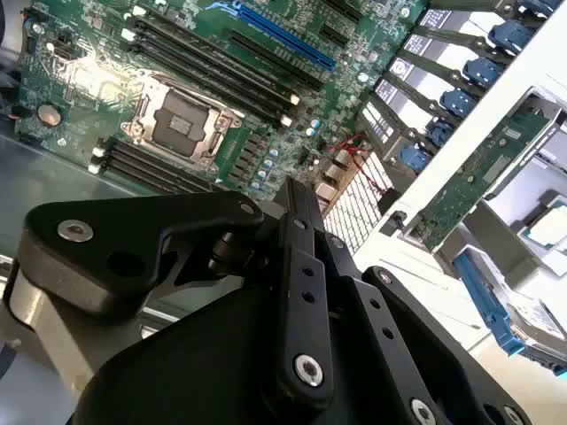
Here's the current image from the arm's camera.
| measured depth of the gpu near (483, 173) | 31.8 cm |
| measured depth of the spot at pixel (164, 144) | 34.5 cm |
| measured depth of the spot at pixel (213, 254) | 10.4 cm |
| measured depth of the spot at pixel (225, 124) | 33.2 cm |
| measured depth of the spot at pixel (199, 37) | 29.6 cm |
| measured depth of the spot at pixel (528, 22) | 18.7 cm |
